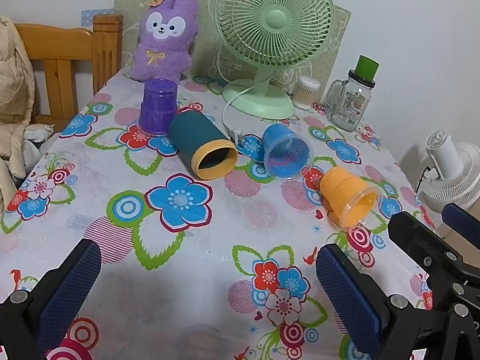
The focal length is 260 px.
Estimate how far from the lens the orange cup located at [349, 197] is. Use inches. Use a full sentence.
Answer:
The orange cup located at [349, 197] appears at a camera distance of 12.1 inches.
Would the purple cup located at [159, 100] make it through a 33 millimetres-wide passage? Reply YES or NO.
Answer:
NO
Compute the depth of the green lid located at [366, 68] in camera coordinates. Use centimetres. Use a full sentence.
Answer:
The green lid located at [366, 68] has a depth from the camera of 49.4 centimetres.
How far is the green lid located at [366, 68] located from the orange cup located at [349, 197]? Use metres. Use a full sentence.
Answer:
A straight line from the green lid located at [366, 68] to the orange cup located at [349, 197] would be 0.373 metres long.
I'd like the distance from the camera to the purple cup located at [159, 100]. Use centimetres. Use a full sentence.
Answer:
The z-distance from the camera to the purple cup located at [159, 100] is 38.9 centimetres.
